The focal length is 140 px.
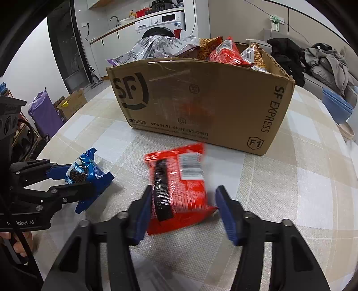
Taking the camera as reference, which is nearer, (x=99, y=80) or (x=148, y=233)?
(x=148, y=233)

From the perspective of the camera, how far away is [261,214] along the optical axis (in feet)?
0.382

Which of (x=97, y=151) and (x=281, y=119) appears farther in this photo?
(x=97, y=151)

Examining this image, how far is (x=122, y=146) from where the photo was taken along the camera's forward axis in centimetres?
19.3

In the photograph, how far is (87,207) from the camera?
0.115 metres

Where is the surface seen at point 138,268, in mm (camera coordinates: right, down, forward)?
(-45, 110, 93)

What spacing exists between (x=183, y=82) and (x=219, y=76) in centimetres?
3.5

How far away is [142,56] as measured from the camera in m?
0.130

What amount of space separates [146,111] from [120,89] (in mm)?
47

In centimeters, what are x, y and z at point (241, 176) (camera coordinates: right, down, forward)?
(6.3, 2.4, 14.7)

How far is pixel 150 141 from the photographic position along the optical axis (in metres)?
0.193

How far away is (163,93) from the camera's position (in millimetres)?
135

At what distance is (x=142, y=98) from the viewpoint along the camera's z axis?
0.491ft

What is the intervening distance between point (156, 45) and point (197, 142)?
141 millimetres

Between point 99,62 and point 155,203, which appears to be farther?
point 99,62

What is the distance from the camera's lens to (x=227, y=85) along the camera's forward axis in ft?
0.339

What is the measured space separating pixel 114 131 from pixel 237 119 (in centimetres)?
19.6
